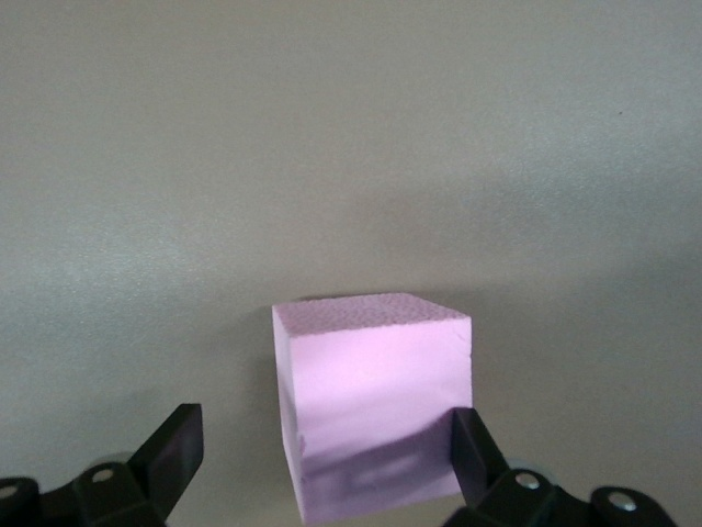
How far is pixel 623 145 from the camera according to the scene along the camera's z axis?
0.622 ft

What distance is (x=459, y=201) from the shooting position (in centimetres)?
19.1

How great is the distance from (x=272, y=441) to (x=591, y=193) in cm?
18.7

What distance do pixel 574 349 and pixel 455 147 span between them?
108mm

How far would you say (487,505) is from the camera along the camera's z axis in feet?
0.301

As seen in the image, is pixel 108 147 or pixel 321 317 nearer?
pixel 321 317

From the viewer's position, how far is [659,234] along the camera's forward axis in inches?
7.59

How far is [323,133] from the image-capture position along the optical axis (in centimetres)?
18.9

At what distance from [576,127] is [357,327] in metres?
0.138

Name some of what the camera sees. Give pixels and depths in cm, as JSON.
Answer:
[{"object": "pink block", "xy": [373, 401], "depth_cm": 13.6}]

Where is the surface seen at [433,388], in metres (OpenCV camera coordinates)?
(0.026, 0.040, 0.141)

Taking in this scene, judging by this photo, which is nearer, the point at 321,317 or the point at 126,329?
the point at 321,317

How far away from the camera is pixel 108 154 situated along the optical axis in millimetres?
189

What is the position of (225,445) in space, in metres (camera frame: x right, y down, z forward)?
(-0.061, 0.084, 0.200)

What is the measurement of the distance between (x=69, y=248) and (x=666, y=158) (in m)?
0.274

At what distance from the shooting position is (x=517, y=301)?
195mm

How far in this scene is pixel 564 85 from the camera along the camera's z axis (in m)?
0.187
